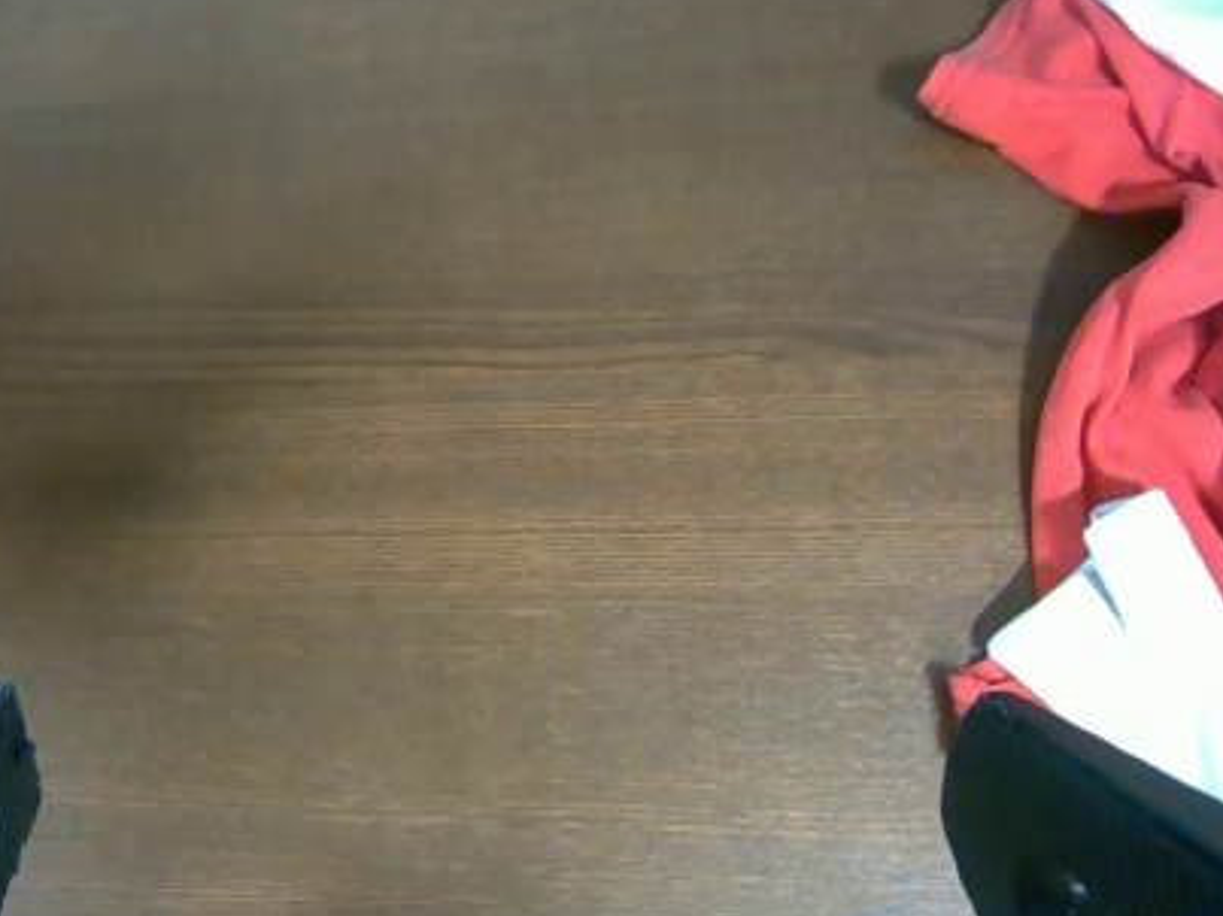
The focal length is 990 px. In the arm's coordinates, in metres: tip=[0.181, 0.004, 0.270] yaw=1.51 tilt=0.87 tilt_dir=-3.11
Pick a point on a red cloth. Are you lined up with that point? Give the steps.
Red cloth: pixel (1060, 92)
Spot straight below the gripper: (571, 809)
Offset right in the picture ~ 0.218 m
Offset up in the picture ~ 0.284 m
Picture right, in the arm's axes = (cos(yaw), sin(yaw)) = (cos(1.51), sin(1.51)) = (0.061, 0.998)
Picture up, in the arm's axes = (-sin(yaw), cos(yaw)) = (-0.998, 0.061)
Move = offset right * picture right + offset up * picture up = 0.218 * (0.061, 0.998) + 0.284 * (-0.998, 0.061) = (-0.270, 0.235) m
New position = tip + move = (0.181, 0.004) + (-0.270, 0.235) = (-0.089, 0.239) m
Distance to move = sqrt((-0.270)**2 + 0.235**2) = 0.358 m
Lined up (within 0.02 m)? 0.358 >= 0.02, so no
